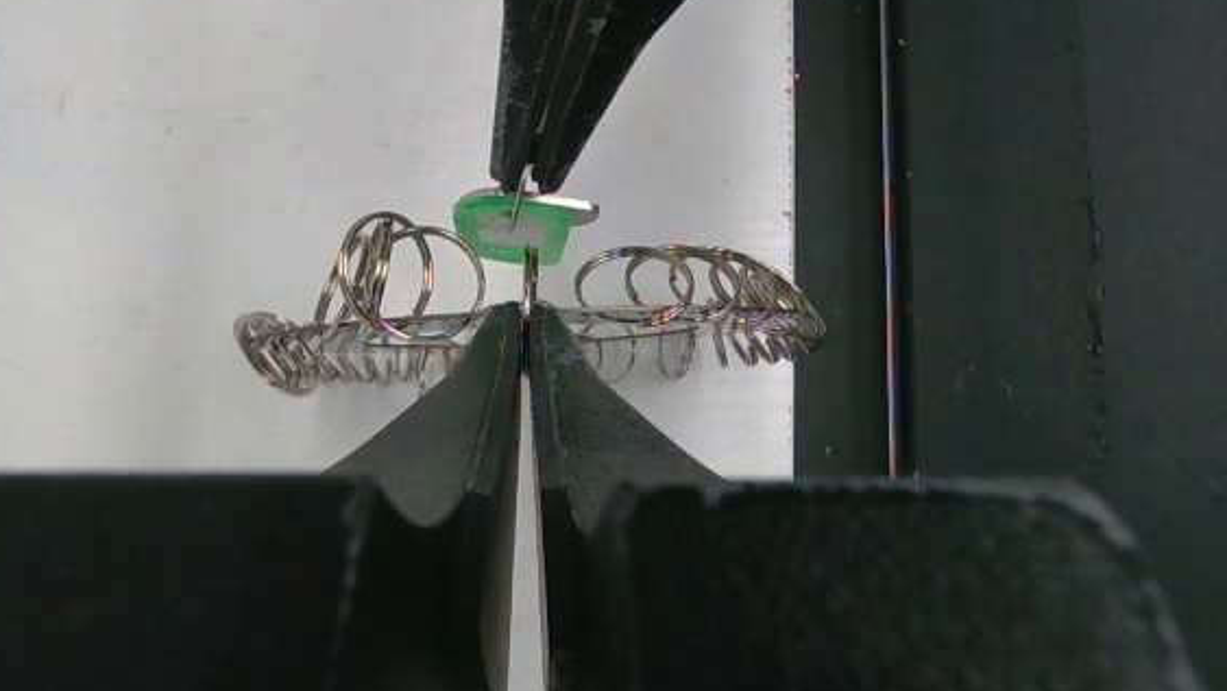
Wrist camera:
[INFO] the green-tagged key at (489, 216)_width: 2 cm
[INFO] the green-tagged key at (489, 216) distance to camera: 15 cm
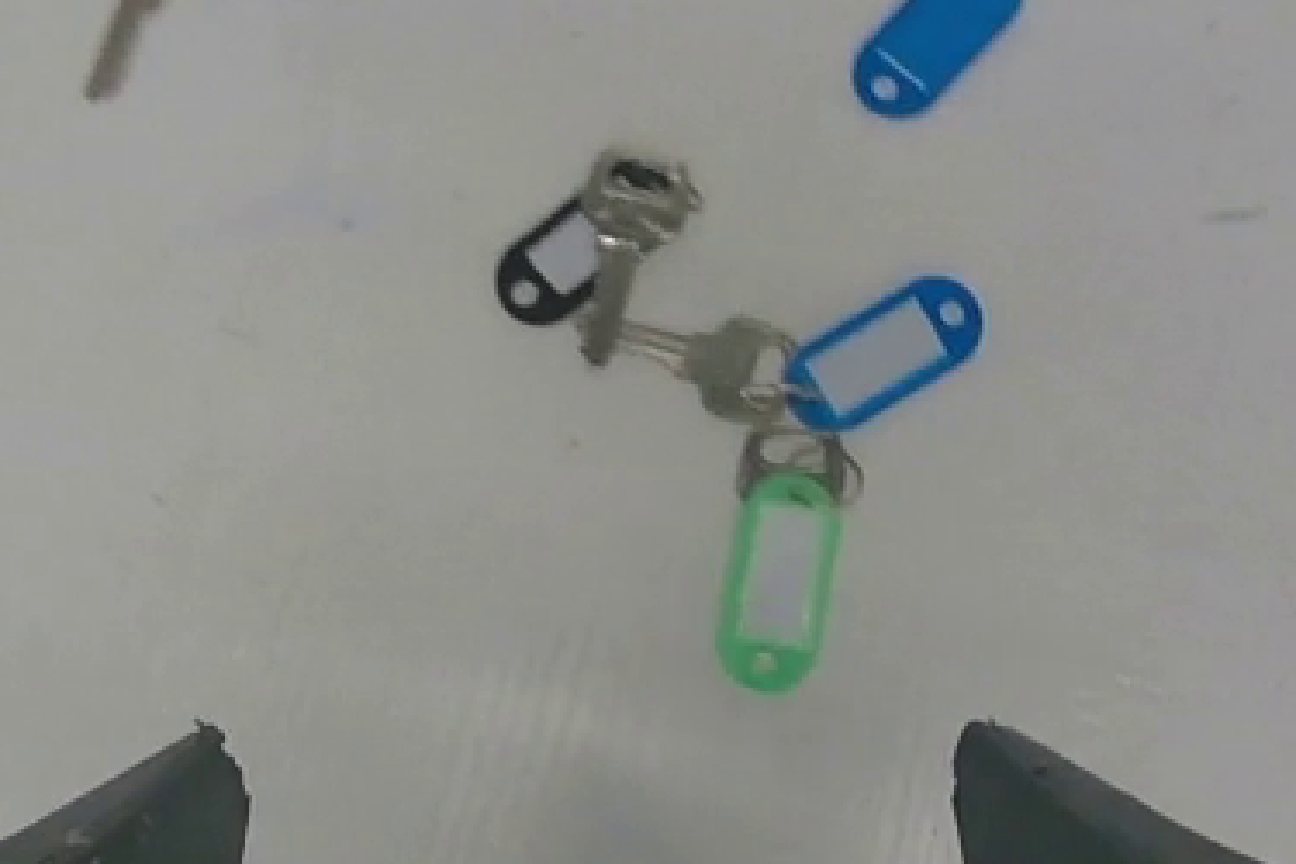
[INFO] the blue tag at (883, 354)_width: 2 cm
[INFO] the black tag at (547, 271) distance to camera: 32 cm
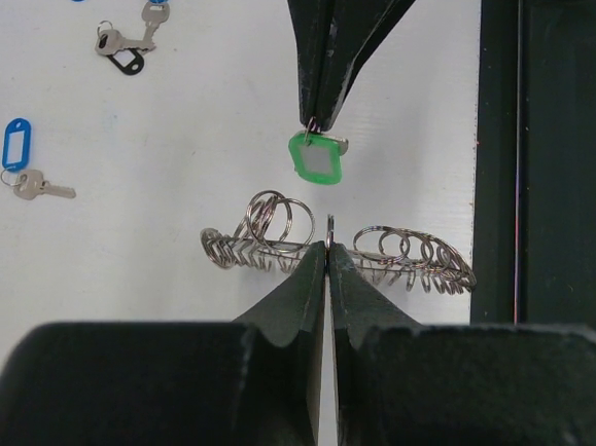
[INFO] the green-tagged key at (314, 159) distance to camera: 18 cm
